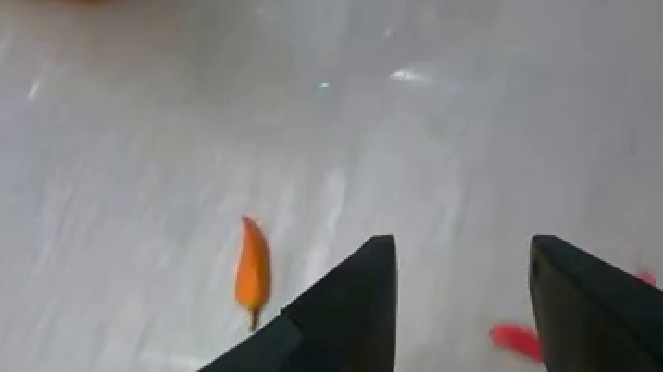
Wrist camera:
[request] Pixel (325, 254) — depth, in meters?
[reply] About 0.352 meters
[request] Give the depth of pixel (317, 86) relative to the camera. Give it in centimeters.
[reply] About 38.4 centimeters
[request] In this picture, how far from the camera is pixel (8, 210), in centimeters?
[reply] About 38.8 centimeters
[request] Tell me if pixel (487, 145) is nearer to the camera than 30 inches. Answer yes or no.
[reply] Yes
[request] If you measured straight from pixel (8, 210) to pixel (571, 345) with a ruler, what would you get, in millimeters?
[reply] About 380 millimeters
